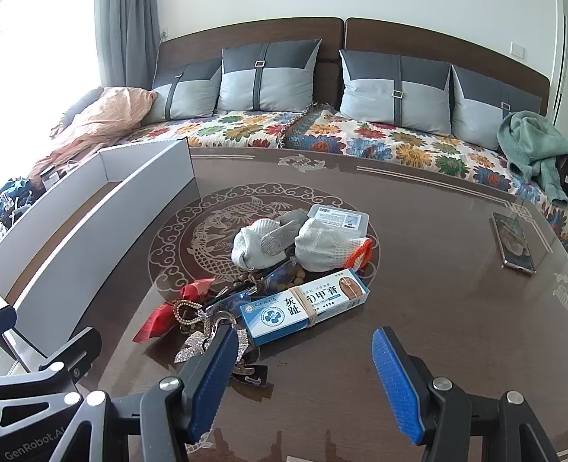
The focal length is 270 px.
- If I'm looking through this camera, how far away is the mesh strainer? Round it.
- Not in frame
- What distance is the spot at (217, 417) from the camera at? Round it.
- 0.21 m
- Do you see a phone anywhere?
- Yes
